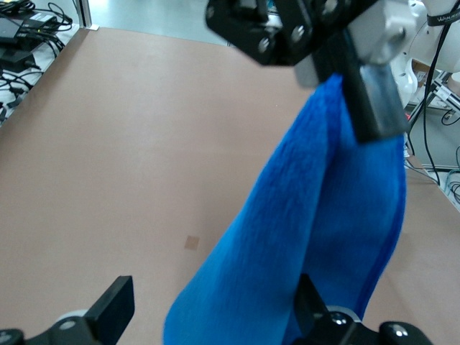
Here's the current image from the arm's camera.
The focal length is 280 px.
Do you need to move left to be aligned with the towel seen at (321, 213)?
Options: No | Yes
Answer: No
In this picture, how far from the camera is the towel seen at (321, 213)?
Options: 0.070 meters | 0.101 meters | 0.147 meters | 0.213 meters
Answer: 0.147 meters
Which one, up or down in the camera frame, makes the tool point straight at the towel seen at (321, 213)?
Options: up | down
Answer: up
